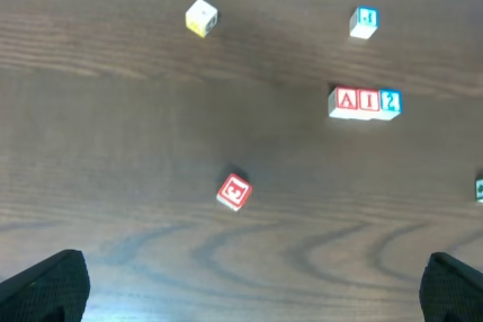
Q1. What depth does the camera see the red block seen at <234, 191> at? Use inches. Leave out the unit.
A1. 16.3

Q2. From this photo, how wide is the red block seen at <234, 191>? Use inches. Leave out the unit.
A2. 1.2

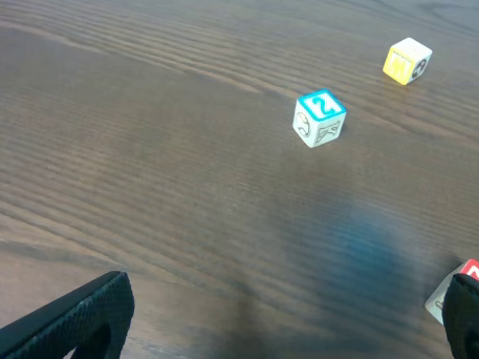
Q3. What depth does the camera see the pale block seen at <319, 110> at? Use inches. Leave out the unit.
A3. 10.2

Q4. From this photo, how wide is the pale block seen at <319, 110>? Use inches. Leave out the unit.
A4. 1.7

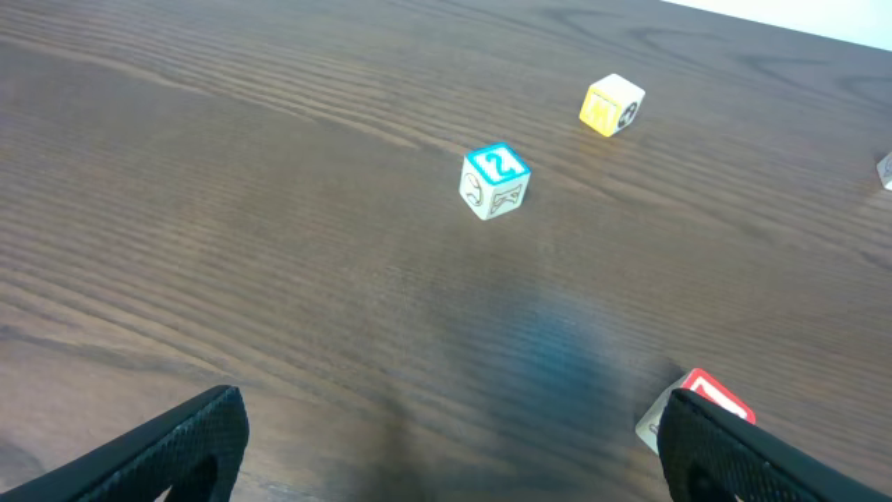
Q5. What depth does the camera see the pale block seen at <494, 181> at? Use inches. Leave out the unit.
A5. 10.0

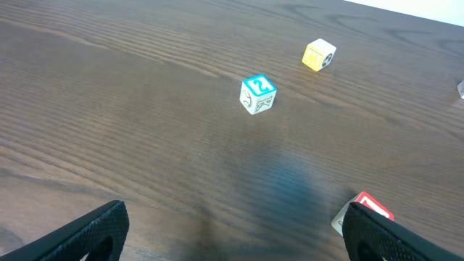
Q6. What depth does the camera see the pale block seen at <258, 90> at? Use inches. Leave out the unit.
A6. 10.2

